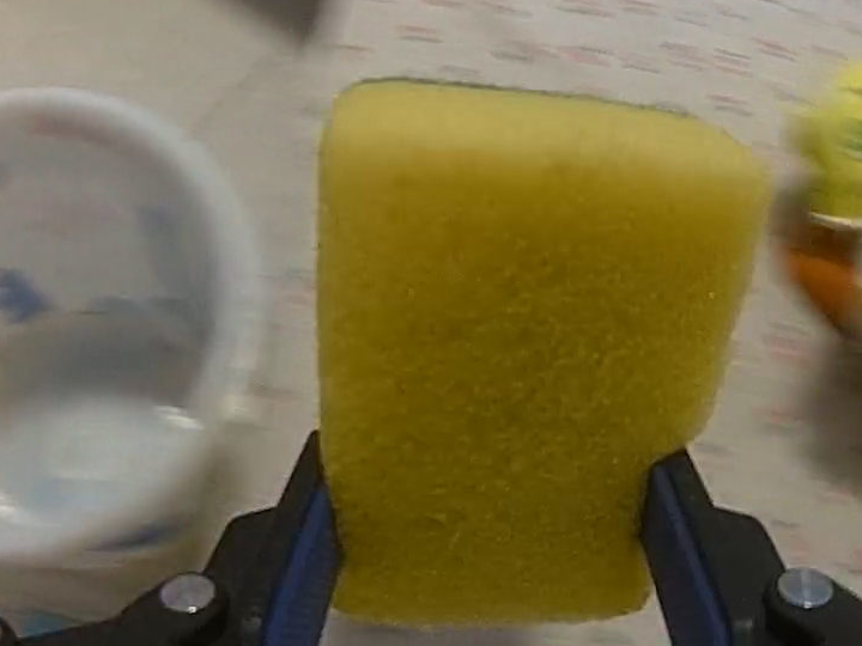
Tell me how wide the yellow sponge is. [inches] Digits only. 2.2
